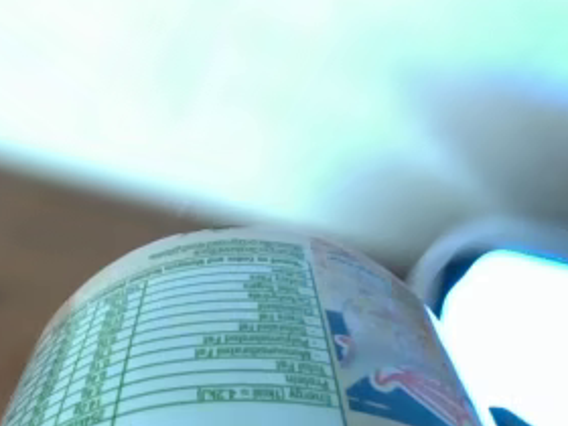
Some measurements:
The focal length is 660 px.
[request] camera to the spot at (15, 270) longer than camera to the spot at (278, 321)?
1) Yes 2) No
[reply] 1) Yes
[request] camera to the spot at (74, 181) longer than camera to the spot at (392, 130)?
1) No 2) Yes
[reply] 2) Yes
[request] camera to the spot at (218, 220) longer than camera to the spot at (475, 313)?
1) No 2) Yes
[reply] 2) Yes
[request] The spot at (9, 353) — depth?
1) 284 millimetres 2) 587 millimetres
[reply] 1) 284 millimetres
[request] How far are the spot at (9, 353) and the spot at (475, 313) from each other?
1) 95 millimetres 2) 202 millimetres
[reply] 2) 202 millimetres
